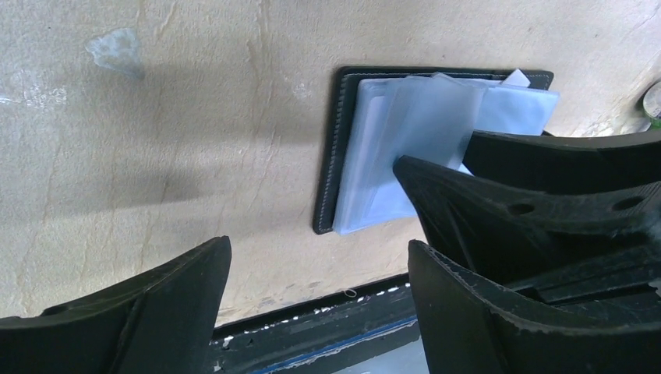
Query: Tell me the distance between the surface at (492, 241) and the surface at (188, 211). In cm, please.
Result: 14.3
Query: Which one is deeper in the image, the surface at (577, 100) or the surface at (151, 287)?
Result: surface at (577, 100)
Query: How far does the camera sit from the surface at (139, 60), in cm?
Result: 12.0
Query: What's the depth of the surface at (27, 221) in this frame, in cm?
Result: 13.6
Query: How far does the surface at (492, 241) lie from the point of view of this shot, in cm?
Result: 14.3
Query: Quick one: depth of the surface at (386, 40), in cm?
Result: 15.8
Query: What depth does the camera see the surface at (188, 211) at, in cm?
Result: 16.6
